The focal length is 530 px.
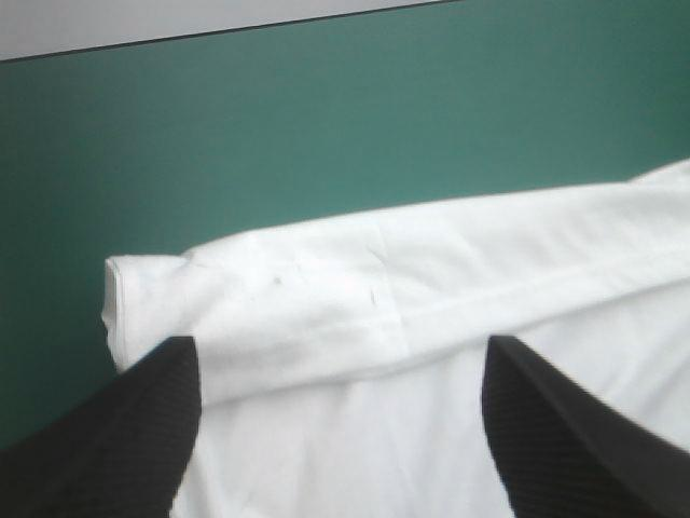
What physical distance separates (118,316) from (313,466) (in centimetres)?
10.6

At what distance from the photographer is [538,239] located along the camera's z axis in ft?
0.974

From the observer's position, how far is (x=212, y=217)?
0.865ft

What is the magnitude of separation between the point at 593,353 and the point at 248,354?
0.585 feet

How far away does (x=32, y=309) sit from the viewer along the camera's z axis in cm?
22.9

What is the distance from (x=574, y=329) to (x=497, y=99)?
0.484ft

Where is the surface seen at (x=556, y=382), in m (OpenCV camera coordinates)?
(0.038, 0.026, 0.095)

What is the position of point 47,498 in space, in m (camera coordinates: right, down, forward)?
(-0.033, 0.030, 0.062)

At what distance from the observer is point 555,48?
1.212 feet

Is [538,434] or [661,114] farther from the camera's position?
[661,114]

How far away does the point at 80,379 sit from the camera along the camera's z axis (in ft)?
0.731

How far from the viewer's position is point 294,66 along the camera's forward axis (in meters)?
0.312

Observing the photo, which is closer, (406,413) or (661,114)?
(406,413)

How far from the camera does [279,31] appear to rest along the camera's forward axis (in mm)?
320

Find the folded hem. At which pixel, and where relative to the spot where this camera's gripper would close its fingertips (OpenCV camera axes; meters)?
[377, 292], offset (0.017, -0.001, 0.144)

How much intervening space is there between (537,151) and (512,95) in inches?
1.65

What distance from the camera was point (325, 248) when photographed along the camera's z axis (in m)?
0.267

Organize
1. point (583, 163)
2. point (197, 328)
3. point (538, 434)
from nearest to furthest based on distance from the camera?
point (538, 434), point (197, 328), point (583, 163)
